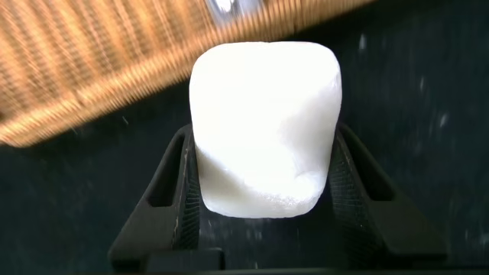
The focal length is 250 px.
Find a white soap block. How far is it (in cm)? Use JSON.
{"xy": [265, 85], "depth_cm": 8.8}
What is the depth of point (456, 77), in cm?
18.9
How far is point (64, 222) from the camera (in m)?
0.228
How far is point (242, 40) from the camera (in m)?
0.136
